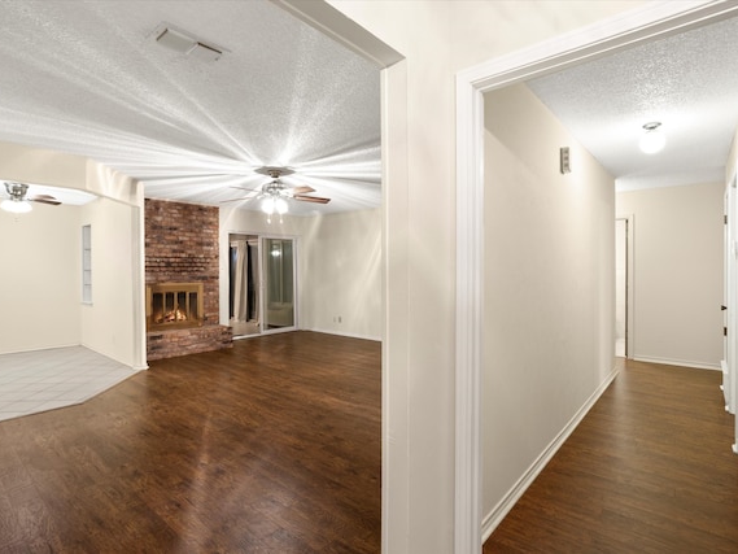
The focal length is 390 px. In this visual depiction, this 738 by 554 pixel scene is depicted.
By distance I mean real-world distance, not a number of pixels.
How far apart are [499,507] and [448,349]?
1.18m

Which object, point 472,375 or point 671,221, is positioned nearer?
point 472,375

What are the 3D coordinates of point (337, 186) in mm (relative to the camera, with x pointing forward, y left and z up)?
(5545, 446, 1281)

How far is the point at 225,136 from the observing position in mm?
3396

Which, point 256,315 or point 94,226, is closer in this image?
point 94,226

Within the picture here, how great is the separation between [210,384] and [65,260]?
4.44 meters

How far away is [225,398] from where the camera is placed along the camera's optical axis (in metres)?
4.01

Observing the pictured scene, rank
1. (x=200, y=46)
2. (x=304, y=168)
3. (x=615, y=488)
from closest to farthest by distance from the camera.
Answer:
1. (x=200, y=46)
2. (x=615, y=488)
3. (x=304, y=168)

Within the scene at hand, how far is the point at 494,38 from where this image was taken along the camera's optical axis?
151 cm

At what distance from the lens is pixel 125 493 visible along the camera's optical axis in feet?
7.58

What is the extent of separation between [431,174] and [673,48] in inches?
69.3

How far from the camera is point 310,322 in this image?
8644 millimetres

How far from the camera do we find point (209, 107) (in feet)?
9.16

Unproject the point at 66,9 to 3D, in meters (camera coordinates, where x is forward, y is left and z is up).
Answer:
(1.73, 1.37, 1.21)

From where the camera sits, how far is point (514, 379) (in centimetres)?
232

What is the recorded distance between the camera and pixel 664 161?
4361 mm

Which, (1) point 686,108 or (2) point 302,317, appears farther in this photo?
(2) point 302,317

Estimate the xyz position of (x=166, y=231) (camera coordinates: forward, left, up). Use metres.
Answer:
(6.31, 3.31, 0.74)

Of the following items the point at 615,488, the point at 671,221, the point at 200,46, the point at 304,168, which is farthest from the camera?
the point at 671,221

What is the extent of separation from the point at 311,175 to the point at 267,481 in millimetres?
3533

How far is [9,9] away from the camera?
5.64 feet

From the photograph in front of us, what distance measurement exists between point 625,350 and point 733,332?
2860 mm

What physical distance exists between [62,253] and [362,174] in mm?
5657
